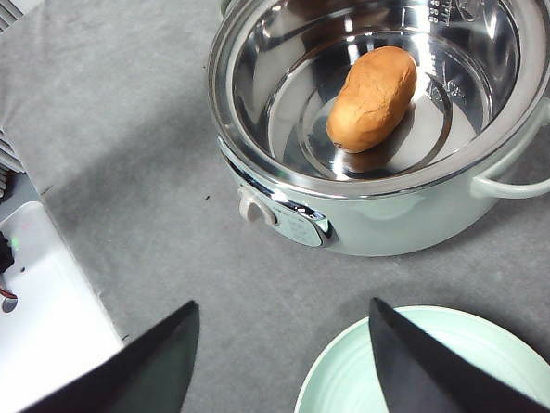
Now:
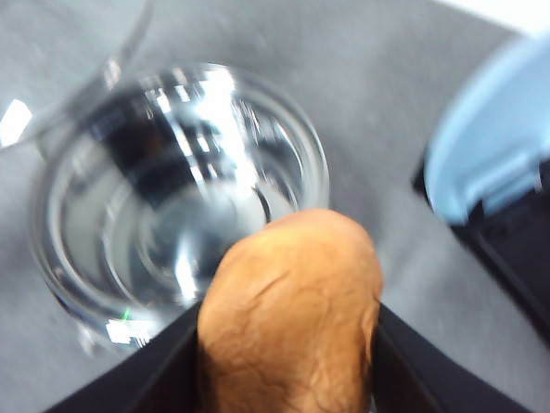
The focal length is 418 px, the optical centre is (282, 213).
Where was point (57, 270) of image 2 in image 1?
[230, 125]
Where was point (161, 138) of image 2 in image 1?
[342, 16]
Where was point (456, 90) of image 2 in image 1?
out of view
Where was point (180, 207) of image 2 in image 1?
hidden
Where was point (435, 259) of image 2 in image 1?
out of view
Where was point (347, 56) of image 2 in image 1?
out of view
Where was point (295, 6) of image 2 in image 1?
out of view
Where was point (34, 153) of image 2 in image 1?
[208, 44]
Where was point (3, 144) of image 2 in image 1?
[181, 34]
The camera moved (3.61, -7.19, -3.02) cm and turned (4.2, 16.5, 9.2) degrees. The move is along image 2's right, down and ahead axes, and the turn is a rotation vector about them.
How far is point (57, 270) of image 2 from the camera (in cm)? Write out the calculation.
In image 1: (230, 125)
Lens distortion: small
Corrected for the turn = (230, 125) rotated by (-4.2, -16.5, -9.2) degrees = (89, 171)
Shift in y = 171 - 270 = -99 px
Pixels from centre = 171 - 213 = -42 px
Depth = (focal length · move down - pixels from centre · move ahead) / shift = (418 · (-7.19) - (-42) · (-3.02)) / (-99) = (-3005.42 - 126.84) / (-99) = -3132.26 / (-99) = 31.6 cm
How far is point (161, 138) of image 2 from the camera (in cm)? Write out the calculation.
In image 1: (342, 16)
Lens distortion: small
Corrected for the turn = (342, 16) rotated by (-4.2, -16.5, -9.2) degrees = (192, 53)
Shift in y = 53 - 138 = -85 px
Pixels from centre = 53 - 213 = -160 px
Depth = (focal length · move down - pixels from centre · move ahead) / shift = (418 · (-7.19) - (-160) · (-3.02)) / (-85) = (-3005.42 - 483.2) / (-85) = -3488.62 / (-85) = 41.0 cm
